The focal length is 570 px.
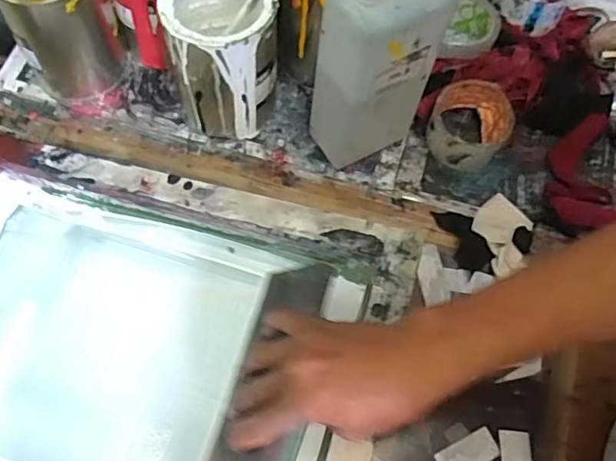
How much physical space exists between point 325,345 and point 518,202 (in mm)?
334

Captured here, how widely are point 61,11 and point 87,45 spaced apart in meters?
0.052

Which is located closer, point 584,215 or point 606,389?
point 606,389

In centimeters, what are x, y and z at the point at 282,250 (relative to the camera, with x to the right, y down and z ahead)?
(-2.4, 1.9, 52.4)

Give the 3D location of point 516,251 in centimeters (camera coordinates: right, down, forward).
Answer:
(20.5, 2.1, 57.8)

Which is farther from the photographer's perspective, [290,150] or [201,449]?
[290,150]

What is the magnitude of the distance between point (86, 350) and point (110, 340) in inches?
0.90

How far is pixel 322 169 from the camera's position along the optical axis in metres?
0.614

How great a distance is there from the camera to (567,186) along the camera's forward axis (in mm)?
624

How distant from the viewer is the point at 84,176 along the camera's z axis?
0.533 m

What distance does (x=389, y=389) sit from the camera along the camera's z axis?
1.176 ft

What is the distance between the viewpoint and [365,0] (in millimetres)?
448

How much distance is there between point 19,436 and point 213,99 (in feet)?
1.175

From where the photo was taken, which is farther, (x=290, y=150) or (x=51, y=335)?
(x=290, y=150)

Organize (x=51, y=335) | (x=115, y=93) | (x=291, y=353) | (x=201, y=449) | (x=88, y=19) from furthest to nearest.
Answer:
(x=115, y=93)
(x=88, y=19)
(x=51, y=335)
(x=201, y=449)
(x=291, y=353)

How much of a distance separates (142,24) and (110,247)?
24.7 cm

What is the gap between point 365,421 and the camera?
1.166 ft

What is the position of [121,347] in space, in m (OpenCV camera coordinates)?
(-0.168, 0.105, 0.497)

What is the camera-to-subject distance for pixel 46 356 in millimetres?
491

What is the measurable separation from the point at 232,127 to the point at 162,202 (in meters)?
0.134

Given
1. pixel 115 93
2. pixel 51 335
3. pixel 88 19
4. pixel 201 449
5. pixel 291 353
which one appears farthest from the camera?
pixel 115 93

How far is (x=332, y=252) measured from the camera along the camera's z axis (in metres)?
0.492

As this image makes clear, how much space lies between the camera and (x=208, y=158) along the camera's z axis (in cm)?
61.5
